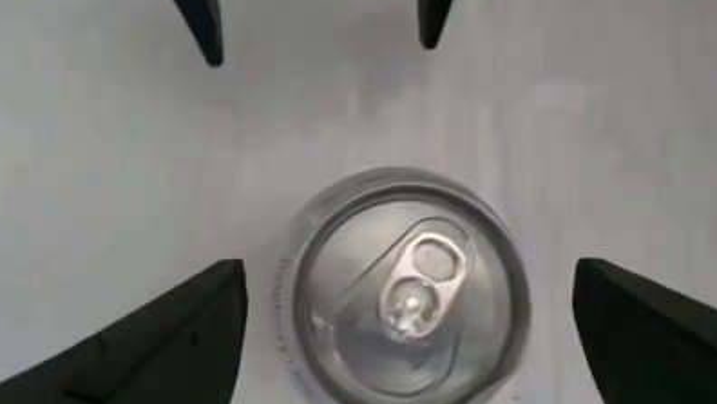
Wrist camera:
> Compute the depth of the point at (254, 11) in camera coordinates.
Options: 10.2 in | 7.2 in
10.2 in
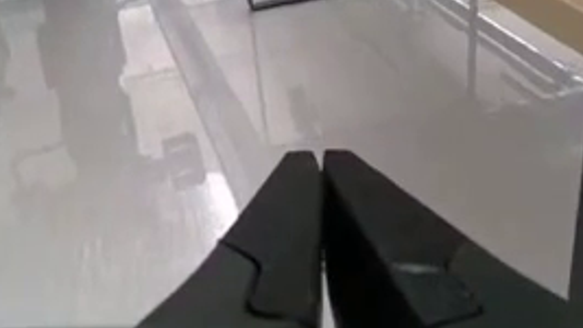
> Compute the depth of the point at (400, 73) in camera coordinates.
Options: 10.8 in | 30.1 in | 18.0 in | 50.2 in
18.0 in
